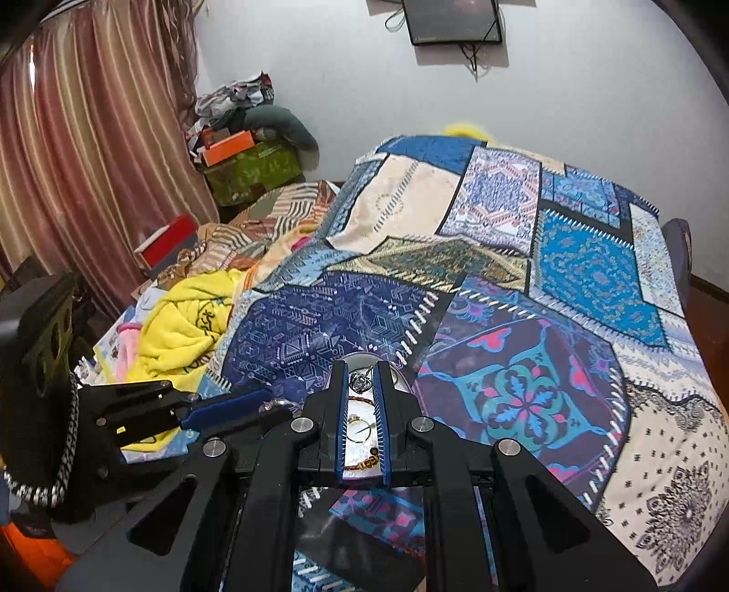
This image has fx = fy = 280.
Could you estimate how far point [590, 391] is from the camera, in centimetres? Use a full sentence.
The camera's distance to point [590, 391] comes out to 16.4 cm.
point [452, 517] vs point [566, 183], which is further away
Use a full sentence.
Of point [452, 517] and point [566, 183], the more remote from the camera is point [566, 183].
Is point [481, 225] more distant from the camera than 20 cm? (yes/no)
Yes.
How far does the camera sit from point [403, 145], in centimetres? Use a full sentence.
The distance from the camera to point [403, 145] is 59.0 cm.
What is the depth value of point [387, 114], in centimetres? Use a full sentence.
Looking through the camera, point [387, 114] is about 119.0 cm away.
